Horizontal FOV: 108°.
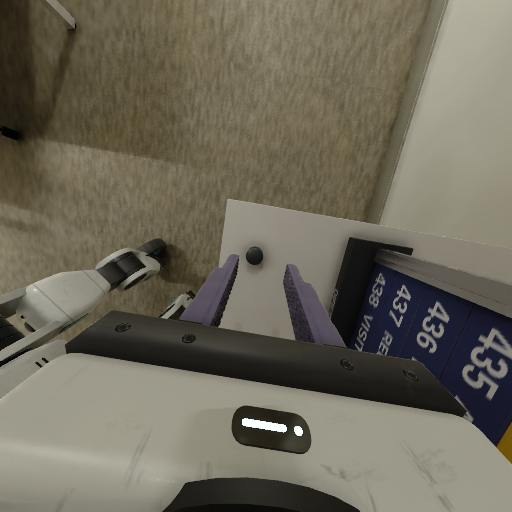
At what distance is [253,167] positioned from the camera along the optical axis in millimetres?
967

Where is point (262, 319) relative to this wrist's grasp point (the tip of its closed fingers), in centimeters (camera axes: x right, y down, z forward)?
(0.5, 9.6, 11.6)

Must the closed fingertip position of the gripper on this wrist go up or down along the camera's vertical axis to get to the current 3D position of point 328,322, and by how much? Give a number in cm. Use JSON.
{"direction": "down", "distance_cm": 2.5}

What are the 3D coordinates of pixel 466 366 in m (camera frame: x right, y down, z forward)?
(0.167, 0.088, 0.148)

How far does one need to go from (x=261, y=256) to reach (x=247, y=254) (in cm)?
2.2

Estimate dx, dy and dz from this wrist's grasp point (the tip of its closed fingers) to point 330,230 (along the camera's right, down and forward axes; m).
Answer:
(0.109, -0.054, 0.080)

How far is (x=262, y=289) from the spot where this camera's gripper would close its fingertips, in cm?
11.2

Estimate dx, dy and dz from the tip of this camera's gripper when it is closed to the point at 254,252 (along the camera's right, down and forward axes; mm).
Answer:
(-8, -20, 73)

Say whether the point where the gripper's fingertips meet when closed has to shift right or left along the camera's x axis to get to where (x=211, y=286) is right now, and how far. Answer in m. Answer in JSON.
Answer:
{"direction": "left", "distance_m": 0.037}

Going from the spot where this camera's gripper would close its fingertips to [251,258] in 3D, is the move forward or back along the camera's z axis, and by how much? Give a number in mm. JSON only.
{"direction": "forward", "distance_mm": 76}

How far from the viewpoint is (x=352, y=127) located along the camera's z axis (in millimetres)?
915

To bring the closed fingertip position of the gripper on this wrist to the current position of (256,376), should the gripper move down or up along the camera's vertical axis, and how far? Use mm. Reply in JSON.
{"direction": "down", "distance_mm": 23}

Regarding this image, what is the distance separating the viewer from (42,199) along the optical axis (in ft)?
3.388

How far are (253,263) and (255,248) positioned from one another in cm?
2.3

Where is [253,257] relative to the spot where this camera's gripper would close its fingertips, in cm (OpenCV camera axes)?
(-1.0, -1.2, 7.5)

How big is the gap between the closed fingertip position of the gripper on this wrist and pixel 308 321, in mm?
105

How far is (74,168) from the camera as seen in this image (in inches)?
39.08

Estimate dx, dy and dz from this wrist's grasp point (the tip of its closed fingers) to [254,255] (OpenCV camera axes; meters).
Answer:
(-0.008, -0.016, 0.074)

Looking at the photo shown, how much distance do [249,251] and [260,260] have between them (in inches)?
0.86

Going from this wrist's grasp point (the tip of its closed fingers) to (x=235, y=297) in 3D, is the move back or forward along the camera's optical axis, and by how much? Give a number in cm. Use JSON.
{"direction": "forward", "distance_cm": 10.9}
